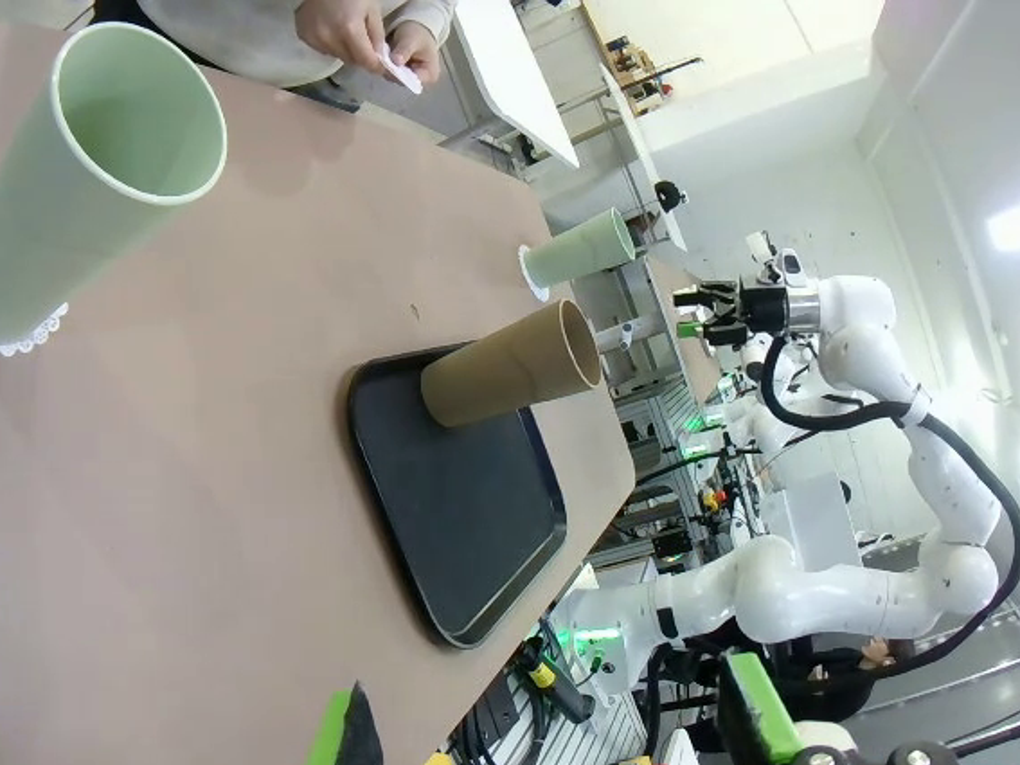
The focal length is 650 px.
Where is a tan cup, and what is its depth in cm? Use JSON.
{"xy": [542, 359], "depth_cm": 54.9}
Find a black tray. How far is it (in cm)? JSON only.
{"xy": [470, 499], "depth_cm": 64.1}
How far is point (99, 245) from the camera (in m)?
0.202
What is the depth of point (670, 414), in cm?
252.5
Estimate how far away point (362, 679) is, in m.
0.427
